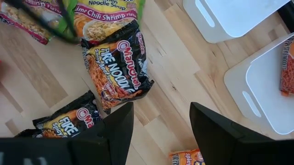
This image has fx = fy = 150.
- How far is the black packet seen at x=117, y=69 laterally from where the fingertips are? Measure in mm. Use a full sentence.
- Centering the tool tip on the black packet seen at x=117, y=69 calls for a sideways translation of 67mm left.
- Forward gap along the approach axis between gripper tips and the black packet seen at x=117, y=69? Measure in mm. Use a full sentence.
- Measured along the approach axis, the fingertips are short of the black packet seen at x=117, y=69 by 165mm.
